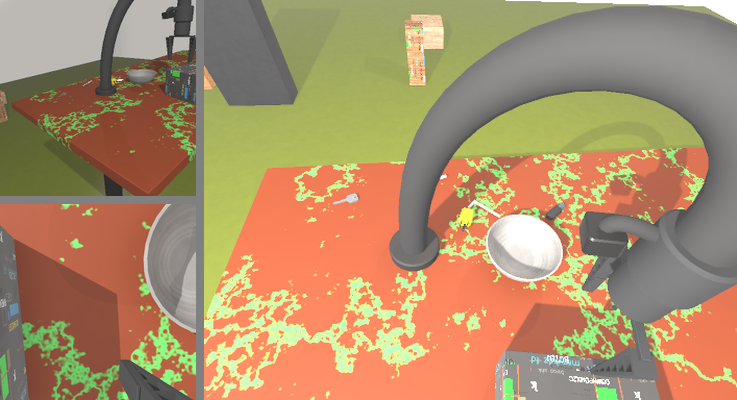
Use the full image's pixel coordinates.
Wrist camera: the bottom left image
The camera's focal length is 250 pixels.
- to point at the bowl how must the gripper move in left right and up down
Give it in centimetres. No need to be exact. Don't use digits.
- right: fourteen centimetres, then up: seven centimetres
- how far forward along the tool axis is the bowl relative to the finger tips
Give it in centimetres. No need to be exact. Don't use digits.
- eleven centimetres
